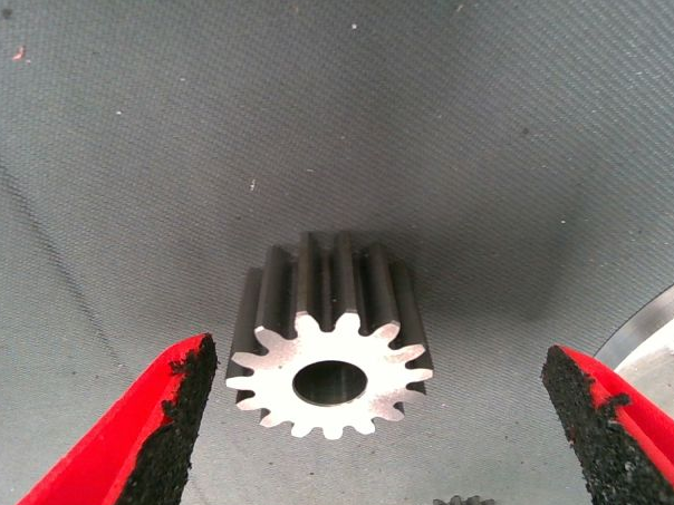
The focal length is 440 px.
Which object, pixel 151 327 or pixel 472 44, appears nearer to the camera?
pixel 472 44

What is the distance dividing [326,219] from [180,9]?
4.5 centimetres

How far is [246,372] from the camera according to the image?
0.080 meters

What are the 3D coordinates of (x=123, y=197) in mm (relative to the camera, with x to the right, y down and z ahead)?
(-43, -11, 86)

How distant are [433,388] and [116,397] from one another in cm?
9.3

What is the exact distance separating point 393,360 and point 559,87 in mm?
58

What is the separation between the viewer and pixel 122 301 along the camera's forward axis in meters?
0.103

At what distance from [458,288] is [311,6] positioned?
0.069 meters

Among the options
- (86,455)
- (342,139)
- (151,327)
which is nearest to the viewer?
(86,455)

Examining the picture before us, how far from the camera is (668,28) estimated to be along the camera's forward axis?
2.84 inches

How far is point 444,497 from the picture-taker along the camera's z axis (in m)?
0.173

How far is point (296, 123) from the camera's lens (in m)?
0.079

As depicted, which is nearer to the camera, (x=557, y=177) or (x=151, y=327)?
(x=557, y=177)

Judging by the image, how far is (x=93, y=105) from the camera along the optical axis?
7.5cm

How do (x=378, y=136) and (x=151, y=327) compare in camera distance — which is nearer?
(x=378, y=136)

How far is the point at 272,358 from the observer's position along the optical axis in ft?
0.253

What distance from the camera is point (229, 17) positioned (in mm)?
68

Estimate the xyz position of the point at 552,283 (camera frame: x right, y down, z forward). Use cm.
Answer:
(5.3, 0.8, 10.6)

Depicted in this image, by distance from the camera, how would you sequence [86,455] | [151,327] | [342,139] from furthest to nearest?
1. [151,327]
2. [342,139]
3. [86,455]

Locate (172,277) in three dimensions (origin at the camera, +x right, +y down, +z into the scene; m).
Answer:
(-0.038, 0.006, 0.099)

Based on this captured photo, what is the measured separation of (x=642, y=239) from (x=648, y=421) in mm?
48

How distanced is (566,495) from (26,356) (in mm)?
202

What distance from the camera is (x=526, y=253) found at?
10.0cm
